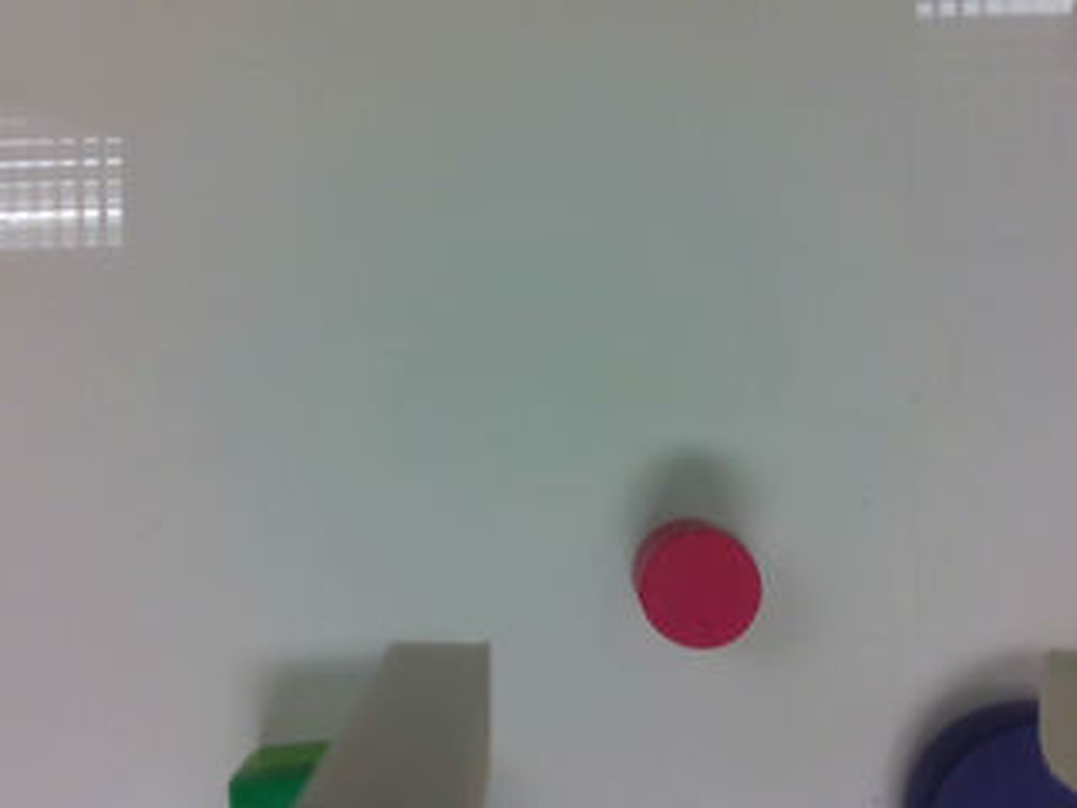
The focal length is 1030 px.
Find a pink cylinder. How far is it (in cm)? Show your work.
Location: (698, 587)
Opposite edges: (667, 522), (727, 642)
Size in the image = √((727 − 667)² + (642 − 522)²) = 134 px
Real size ≈ 3.9 cm
Distance = focal length × real size / size in the image = 1030 × 3.9 / 134 = 30.0 cm
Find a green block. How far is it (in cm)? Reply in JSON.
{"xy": [277, 776], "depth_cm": 29.8}
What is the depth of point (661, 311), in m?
0.32
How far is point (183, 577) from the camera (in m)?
0.32
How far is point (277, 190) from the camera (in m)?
0.32
